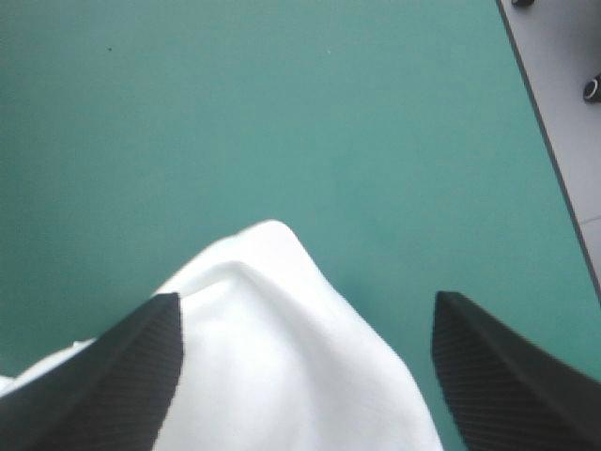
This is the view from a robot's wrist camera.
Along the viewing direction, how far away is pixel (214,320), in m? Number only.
0.176
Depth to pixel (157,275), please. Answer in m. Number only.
0.180
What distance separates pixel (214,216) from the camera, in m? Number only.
0.185
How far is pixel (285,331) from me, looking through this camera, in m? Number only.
0.178
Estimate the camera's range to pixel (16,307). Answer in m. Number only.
0.174
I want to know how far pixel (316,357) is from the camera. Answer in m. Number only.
0.177
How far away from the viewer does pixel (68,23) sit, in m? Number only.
0.187
